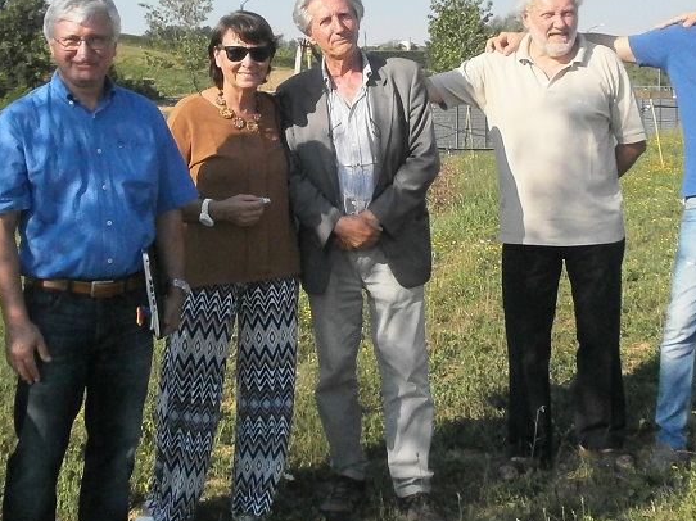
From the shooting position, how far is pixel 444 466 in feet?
15.3

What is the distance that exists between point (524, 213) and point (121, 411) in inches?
70.6

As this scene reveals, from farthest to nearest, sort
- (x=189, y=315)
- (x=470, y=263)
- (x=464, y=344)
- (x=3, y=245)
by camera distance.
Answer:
(x=470, y=263) > (x=464, y=344) > (x=189, y=315) > (x=3, y=245)

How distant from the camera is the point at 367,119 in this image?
159 inches

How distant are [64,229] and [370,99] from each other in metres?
1.30

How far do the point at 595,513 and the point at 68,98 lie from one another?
2.45 m

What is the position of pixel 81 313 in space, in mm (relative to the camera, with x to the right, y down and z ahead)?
(-841, 164, 3363)

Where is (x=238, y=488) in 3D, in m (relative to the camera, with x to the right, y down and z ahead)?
(-0.43, 0.88, 4.20)

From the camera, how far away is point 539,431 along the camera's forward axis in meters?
4.60

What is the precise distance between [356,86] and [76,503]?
6.75ft

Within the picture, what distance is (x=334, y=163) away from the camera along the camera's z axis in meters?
4.02

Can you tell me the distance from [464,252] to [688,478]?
5.64m

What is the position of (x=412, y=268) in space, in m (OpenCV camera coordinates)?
(0.25, 0.03, 4.04)

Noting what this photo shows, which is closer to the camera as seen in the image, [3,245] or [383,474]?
[3,245]

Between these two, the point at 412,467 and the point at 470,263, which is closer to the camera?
the point at 412,467

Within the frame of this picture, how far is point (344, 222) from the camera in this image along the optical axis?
3926 mm

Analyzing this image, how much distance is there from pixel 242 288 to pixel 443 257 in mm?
5853

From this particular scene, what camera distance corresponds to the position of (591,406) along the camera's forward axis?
457cm

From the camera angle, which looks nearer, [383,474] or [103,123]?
[103,123]

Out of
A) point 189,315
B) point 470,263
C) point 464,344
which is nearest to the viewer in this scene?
point 189,315

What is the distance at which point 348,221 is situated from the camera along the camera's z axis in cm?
393

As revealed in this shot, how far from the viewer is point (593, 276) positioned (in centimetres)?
437

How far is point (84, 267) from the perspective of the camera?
3.33 m
